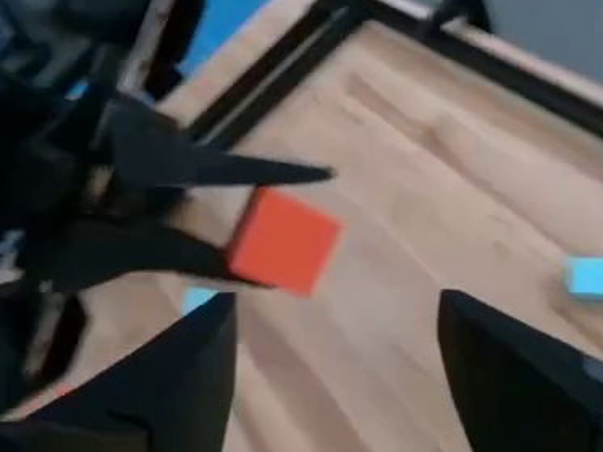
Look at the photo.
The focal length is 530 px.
Work out how far the point at x=348, y=142 is from the camera's viewpoint. (in millimetres) A rough figure will do.
585 mm
The point at x=159, y=302 is how far from the camera in millimetres? A rough figure will do.
605 mm
How far does the point at x=112, y=209 lie from the point of view of this shot in millimetres? A rough figure will do.
200 mm
The point at x=377, y=368 or the point at x=283, y=52, farther from camera?
the point at x=283, y=52
Is the point at x=154, y=36 in front of the point at x=435, y=50, as seen from the camera? Return a boolean.
true
Between the point at x=283, y=52 and the point at x=348, y=142, what's the distance in millimetres? A rough figure will do.
184 mm
